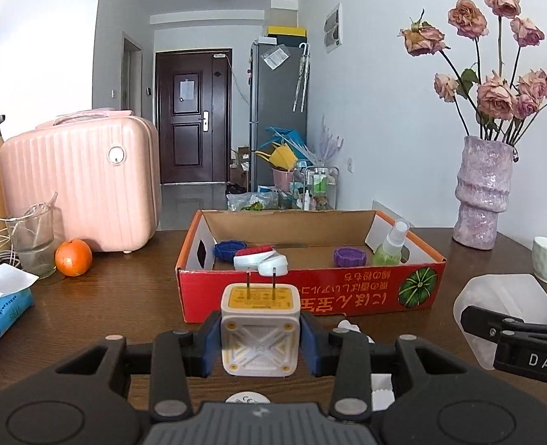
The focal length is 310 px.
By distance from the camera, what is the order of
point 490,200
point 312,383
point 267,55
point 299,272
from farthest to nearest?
point 267,55 > point 490,200 > point 299,272 > point 312,383

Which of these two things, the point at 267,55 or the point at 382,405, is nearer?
the point at 382,405

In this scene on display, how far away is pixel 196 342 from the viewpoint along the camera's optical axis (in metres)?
0.098

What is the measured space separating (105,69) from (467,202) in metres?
3.054

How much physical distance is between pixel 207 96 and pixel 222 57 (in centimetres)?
65.9

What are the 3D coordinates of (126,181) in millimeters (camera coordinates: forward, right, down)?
(447, -231, -67)

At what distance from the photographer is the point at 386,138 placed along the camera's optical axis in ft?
4.699

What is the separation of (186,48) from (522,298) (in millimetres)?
4864

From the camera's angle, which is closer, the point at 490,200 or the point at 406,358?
the point at 406,358

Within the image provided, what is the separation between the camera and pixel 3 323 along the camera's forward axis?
248 millimetres

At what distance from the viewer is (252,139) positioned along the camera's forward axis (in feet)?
9.746

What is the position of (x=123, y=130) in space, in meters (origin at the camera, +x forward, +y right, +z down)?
(0.421, -0.229, -0.144)

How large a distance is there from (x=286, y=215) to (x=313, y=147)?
2348mm

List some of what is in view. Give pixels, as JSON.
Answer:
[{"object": "red cardboard box", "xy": [305, 293]}]

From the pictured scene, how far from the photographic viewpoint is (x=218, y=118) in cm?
444.1

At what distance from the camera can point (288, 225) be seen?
1.772ft

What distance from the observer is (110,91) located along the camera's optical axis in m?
2.581

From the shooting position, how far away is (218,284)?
311 millimetres
